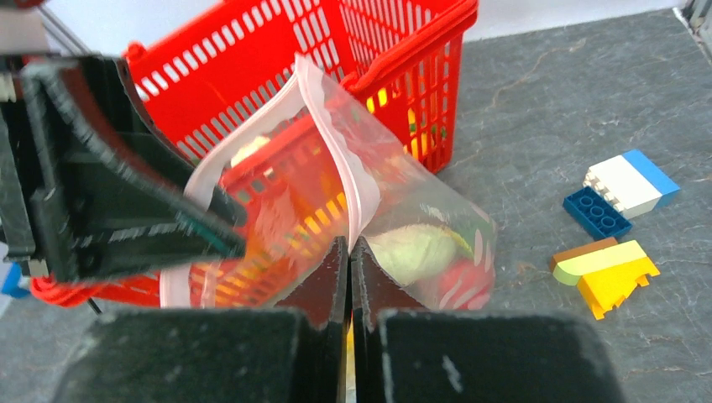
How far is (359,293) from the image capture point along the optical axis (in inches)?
3.47

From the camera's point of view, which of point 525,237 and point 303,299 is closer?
point 303,299

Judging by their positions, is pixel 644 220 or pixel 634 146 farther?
pixel 634 146

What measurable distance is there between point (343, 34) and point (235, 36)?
16.7cm

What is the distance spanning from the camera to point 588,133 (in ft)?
1.57

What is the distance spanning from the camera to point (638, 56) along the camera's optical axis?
1.718 feet

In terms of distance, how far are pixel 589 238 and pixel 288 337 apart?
46.3 cm

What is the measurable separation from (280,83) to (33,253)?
474 millimetres

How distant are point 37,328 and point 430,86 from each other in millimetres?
705

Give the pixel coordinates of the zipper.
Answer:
[334,151]

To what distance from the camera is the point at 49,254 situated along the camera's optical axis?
0.518 ft

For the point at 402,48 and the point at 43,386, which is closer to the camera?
the point at 402,48

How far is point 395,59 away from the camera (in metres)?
0.30

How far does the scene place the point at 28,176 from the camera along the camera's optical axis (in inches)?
5.94

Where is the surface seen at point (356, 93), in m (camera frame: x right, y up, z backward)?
(0.002, 0.089, -0.295)

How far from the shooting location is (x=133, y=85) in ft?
0.68

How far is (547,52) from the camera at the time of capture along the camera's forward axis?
22.83 inches

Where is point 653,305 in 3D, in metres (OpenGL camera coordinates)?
(0.296, -0.101, -0.355)
